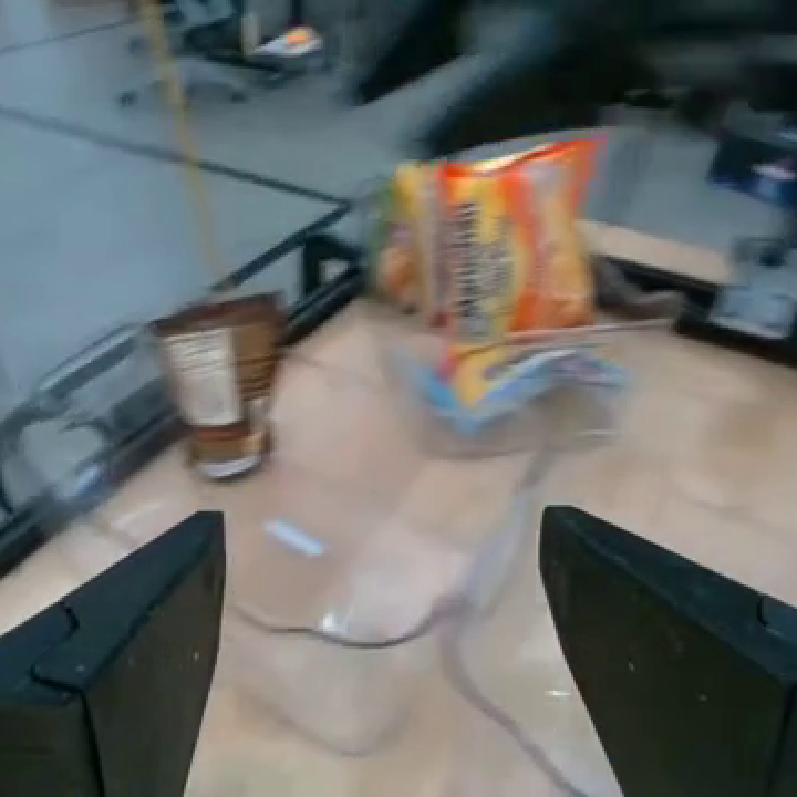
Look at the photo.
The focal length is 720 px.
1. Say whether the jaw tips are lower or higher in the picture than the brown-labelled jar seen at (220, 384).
lower
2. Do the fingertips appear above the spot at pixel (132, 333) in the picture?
no
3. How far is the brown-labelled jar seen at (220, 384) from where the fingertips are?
0.319 m
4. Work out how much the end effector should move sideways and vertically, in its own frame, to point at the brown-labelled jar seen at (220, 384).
left by 0.065 m, then down by 0.077 m
